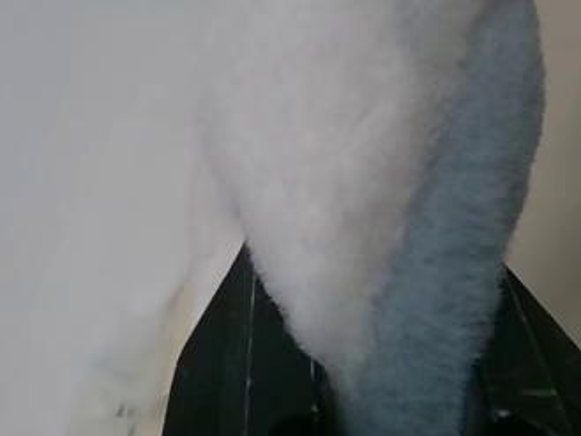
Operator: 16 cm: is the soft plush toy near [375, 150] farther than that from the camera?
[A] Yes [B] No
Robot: B
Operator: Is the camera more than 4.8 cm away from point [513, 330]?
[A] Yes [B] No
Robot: A
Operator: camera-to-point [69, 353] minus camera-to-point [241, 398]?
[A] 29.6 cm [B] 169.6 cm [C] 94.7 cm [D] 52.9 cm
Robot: D
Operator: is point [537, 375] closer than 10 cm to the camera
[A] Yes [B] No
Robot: A
